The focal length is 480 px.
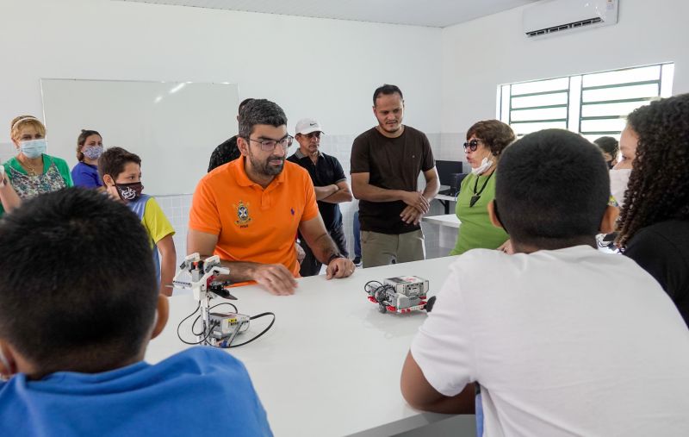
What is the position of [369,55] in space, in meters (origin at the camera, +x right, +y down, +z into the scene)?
(0.31, -2.00, 5.90)

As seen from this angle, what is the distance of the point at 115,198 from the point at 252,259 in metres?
1.52

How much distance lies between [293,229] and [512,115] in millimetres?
4335

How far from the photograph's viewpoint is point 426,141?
3.61 metres

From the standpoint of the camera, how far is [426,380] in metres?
1.08

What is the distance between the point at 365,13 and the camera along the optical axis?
542cm

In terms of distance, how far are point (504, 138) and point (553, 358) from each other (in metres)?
2.06

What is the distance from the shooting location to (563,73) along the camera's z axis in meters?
4.98

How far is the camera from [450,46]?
6.36 m

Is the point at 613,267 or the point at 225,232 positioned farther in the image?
the point at 225,232

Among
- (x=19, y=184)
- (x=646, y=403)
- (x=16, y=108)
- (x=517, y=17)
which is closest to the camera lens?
(x=646, y=403)

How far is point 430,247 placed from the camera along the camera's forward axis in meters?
6.51

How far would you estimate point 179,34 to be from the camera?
15.8 feet

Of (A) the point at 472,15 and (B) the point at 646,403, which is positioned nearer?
(B) the point at 646,403

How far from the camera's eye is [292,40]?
5.39 m

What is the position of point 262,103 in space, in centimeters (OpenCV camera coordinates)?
(-40, -56, 231)

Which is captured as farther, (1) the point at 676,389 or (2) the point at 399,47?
(2) the point at 399,47

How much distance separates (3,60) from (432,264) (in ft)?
13.8

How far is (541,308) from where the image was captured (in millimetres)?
900

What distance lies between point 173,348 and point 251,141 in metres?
1.12

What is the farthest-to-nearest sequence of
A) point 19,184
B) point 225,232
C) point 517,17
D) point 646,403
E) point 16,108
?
point 517,17, point 16,108, point 19,184, point 225,232, point 646,403

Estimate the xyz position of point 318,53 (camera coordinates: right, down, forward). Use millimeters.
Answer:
(-304, -1906, 5555)

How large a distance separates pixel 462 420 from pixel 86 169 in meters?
3.71
